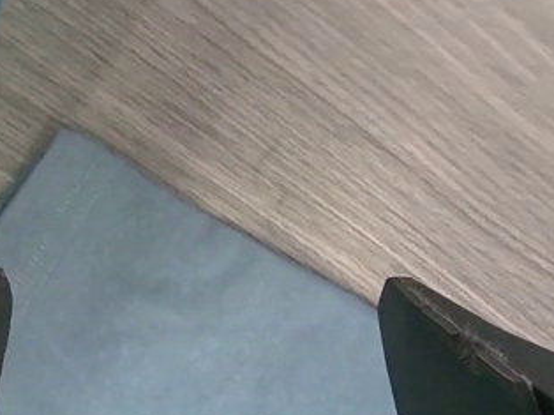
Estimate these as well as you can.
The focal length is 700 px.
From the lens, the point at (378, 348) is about 247 millimeters away.
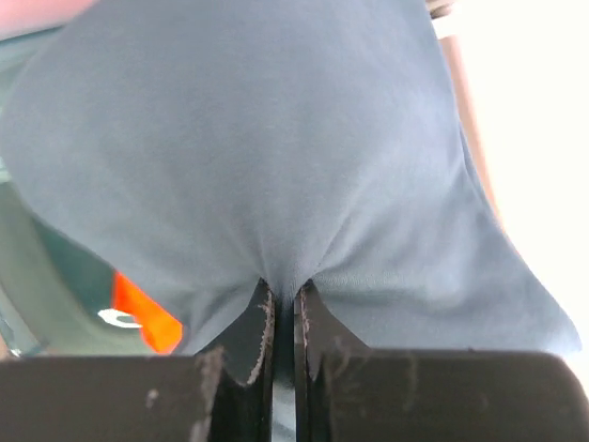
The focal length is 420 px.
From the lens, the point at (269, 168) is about 151 millimeters away.
